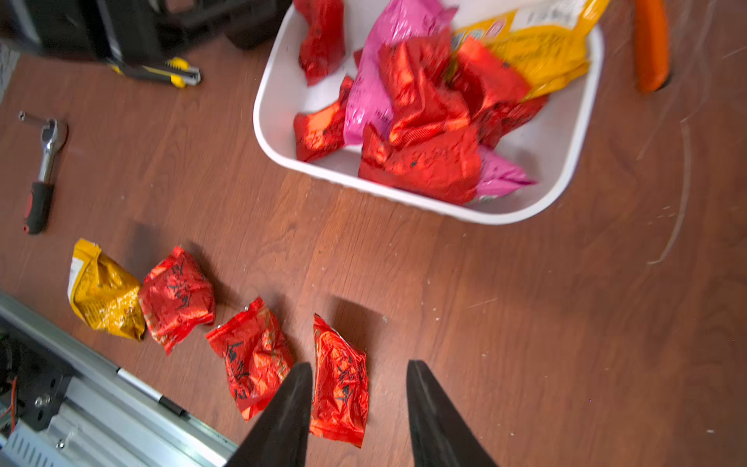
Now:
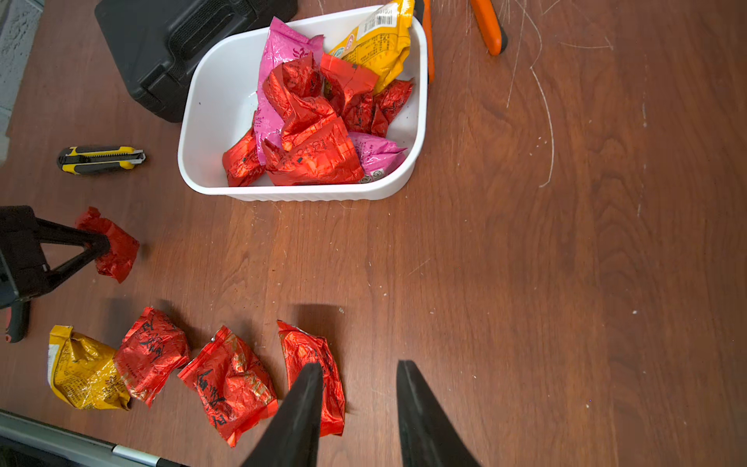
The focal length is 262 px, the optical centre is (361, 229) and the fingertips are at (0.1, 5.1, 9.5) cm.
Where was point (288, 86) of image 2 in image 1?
[421, 68]
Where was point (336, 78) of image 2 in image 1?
[478, 74]
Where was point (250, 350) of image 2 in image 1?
[278, 327]
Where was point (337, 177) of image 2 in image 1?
[447, 194]
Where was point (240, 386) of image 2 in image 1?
[266, 365]
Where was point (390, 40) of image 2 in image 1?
[562, 46]
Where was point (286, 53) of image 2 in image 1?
[416, 20]
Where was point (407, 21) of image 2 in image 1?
[587, 26]
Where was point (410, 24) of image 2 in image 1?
[589, 31]
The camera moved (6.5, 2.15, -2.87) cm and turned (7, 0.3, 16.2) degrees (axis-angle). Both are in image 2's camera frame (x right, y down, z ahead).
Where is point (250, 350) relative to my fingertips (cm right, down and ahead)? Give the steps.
In image 1: (278, 327)
Lens distortion: small
Without the rotation = (278, 327) rotated by (-7, -0.3, -16.2) degrees = (309, 386)
Disparity in x = 309 - 250 = 59 px
Pixels from centre = 309 - 361 = -52 px
Depth = (focal length × move right - pixels from centre × move ahead) / disparity = (262 × 6.5 - (-52) × (-2.87)) / 59 = (1703 - 149.24) / 59 = 1553.76 / 59 = 26.3 cm
Right of the camera ≈ -11.2 cm
Down from the camera ≈ 11.3 cm
Offset = (right, down, depth) - fingertips = (-11.2, 11.3, 26.3) - (0.1, 5.1, 9.5) = (-11.3, 6.2, 16.8) cm
Between the fingers? no
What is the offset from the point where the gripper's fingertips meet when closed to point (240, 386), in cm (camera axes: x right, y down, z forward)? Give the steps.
In image 1: (266, 365)
Lens distortion: small
Without the rotation = (266, 365) rotated by (-7, -0.3, -16.2) degrees = (307, 432)
Disparity in x = 307 - 240 = 67 px
Pixels from centre = 307 - 361 = -54 px
Depth = (focal length × move right - pixels from centre × move ahead) / disparity = (262 × 6.5 - (-54) × (-2.87)) / 67 = (1703 - 154.98) / 67 = 1548.02 / 67 = 23.1 cm
Right of the camera ≈ -10.6 cm
Down from the camera ≈ 13.0 cm
Offset = (right, down, depth) - fingertips = (-10.6, 13.0, 23.1) - (0.1, 5.1, 9.5) = (-10.7, 7.9, 13.6) cm
Between the fingers? no
